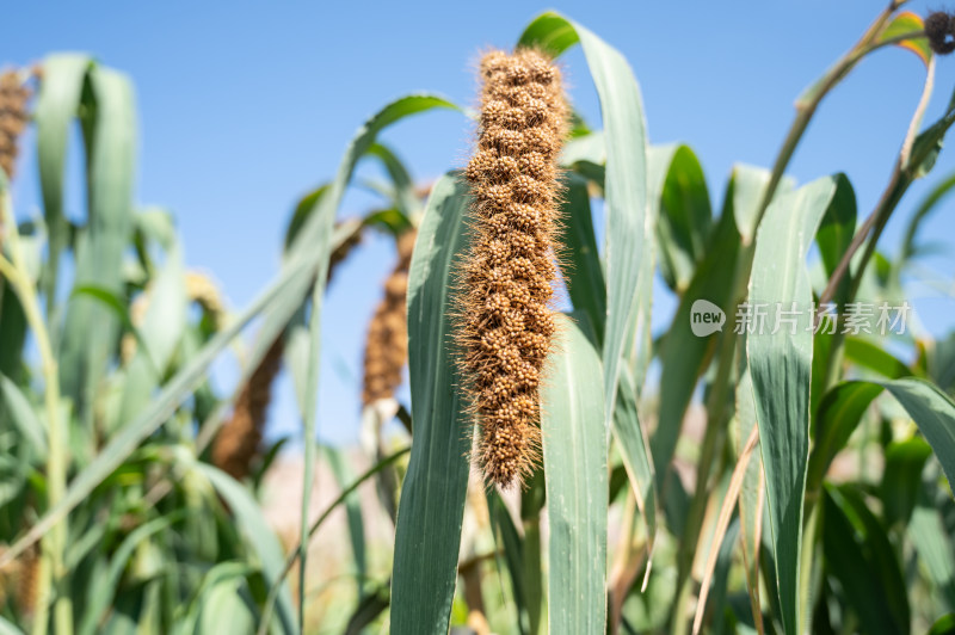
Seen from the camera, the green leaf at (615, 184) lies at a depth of 0.496 metres.
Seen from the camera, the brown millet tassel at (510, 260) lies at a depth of 0.404 metres.
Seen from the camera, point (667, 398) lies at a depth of 0.634 metres.
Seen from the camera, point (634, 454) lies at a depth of 0.515 metres.
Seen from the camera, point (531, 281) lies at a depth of 0.404 metres.
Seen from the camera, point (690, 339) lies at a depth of 0.638 metres.
